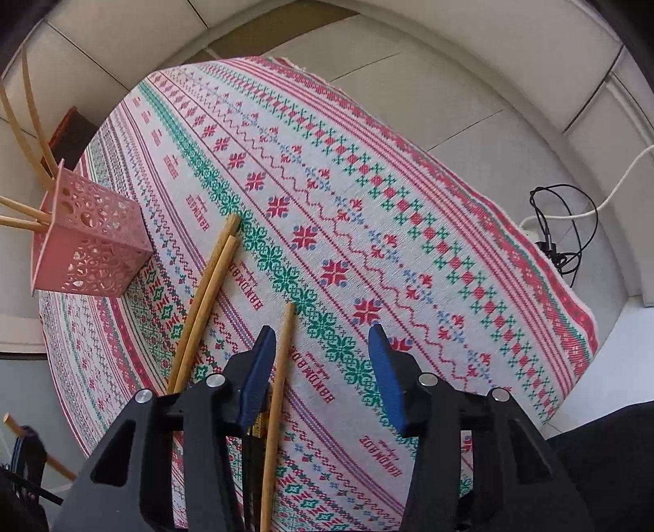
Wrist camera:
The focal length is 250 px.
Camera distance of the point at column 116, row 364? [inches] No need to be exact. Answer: That's 7 in.
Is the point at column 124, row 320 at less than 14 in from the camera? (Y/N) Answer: Y
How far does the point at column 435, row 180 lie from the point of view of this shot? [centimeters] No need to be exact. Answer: Roughly 14 cm from the viewpoint.
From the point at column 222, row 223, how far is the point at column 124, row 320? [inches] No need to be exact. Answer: It comes to 5 in.
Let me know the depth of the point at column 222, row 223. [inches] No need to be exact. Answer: 6 in from the camera.
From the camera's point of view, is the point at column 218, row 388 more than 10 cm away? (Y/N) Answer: N
